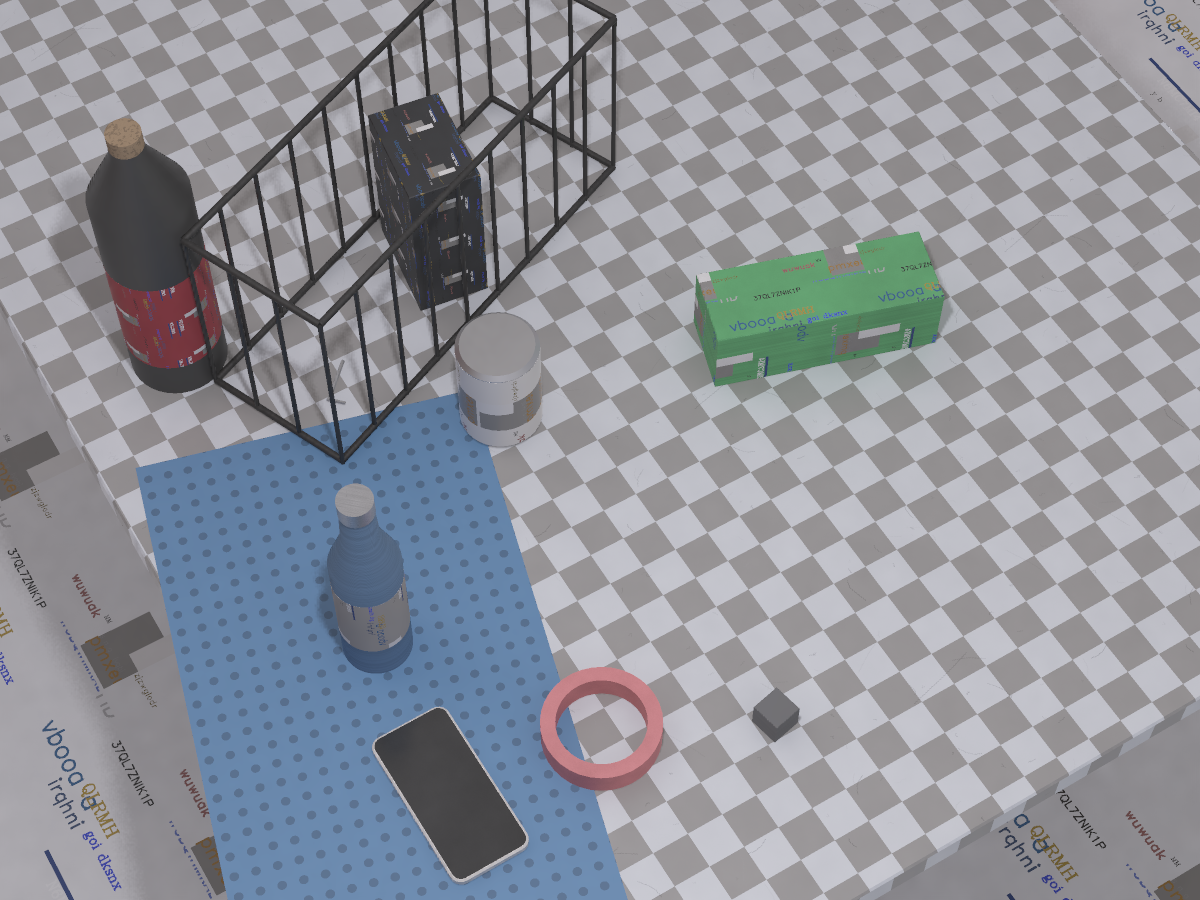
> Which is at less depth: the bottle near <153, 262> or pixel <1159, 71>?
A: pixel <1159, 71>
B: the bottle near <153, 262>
B
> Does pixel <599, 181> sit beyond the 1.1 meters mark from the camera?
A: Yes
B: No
A
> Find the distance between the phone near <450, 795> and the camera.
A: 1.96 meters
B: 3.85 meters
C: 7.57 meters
A
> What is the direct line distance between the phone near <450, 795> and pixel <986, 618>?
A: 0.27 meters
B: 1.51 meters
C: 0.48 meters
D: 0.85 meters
C
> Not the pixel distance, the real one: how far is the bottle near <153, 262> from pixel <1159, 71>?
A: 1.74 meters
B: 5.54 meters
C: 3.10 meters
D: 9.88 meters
A
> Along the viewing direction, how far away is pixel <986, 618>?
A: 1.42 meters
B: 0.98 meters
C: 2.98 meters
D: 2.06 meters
D
